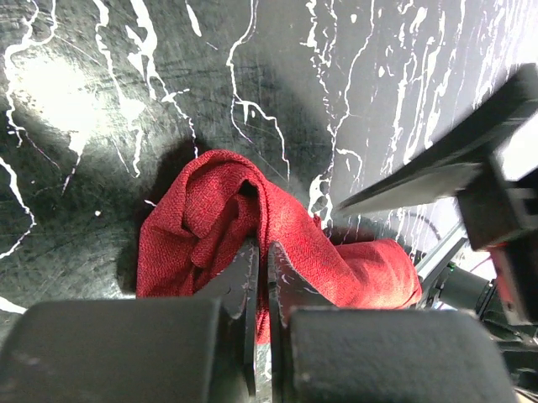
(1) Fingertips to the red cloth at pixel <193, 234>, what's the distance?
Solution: 3.4 centimeters
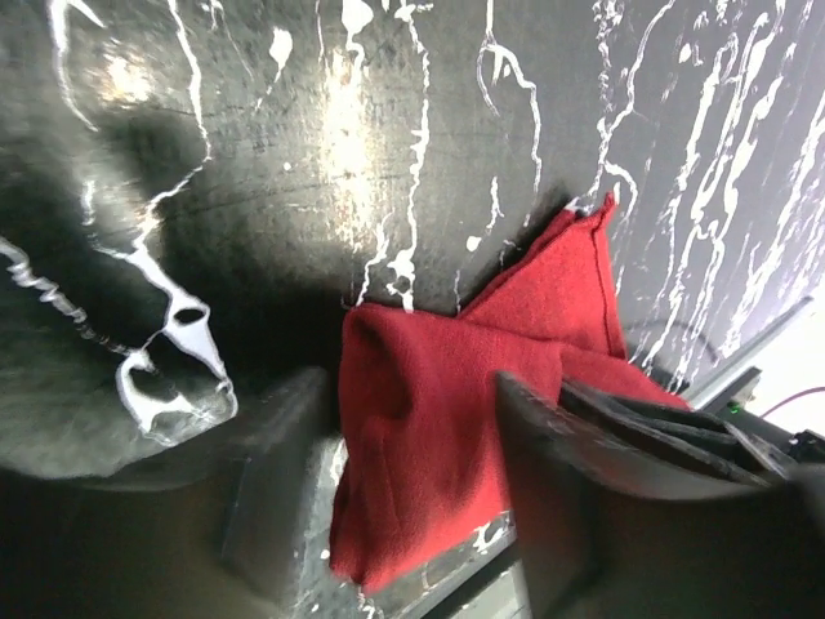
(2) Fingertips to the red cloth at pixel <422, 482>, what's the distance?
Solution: 3.0 centimeters
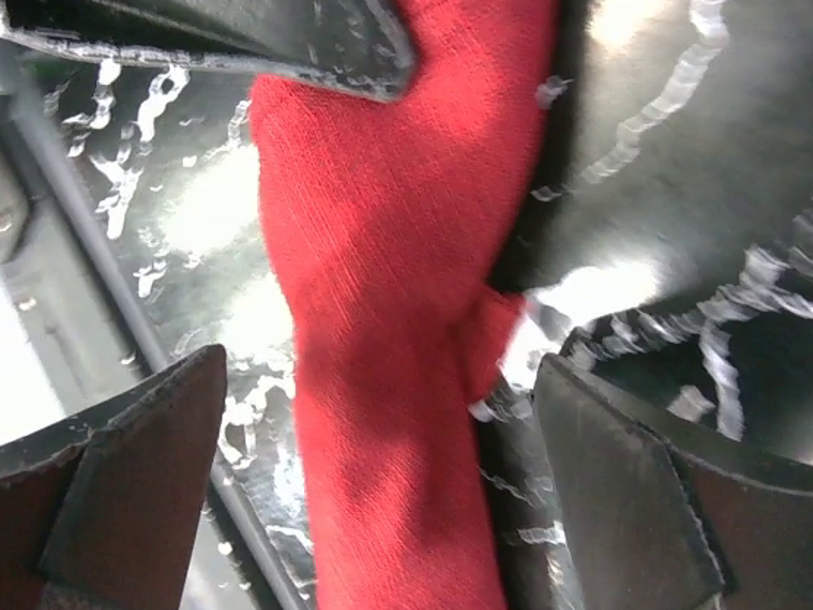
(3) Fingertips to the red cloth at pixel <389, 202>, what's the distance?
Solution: 4.3 centimeters
